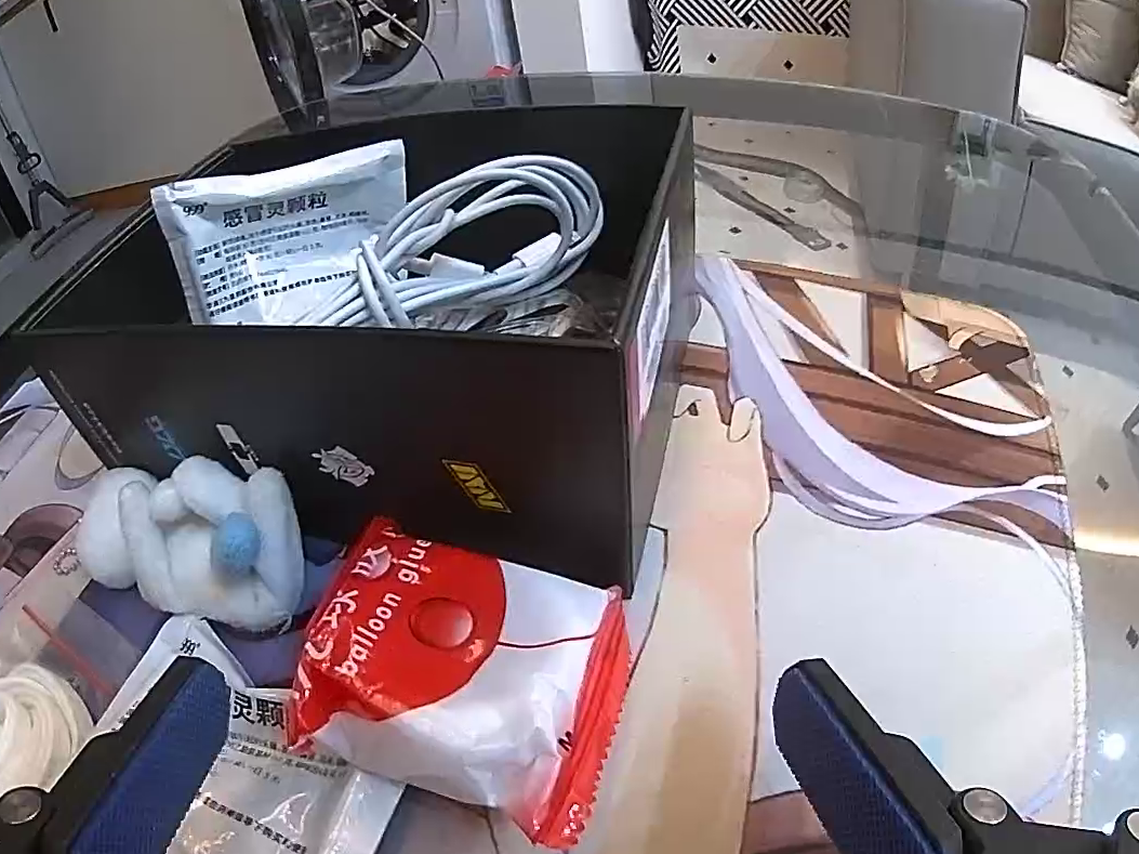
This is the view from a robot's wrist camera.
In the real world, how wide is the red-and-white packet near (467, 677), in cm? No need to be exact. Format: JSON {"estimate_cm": 6}
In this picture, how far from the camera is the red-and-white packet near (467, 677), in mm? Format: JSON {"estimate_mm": 113}
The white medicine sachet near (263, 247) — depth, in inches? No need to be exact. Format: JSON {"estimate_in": 8}
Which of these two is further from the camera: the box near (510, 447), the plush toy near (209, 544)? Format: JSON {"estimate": "plush toy"}
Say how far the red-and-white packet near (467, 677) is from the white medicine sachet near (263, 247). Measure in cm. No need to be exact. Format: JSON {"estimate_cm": 16}
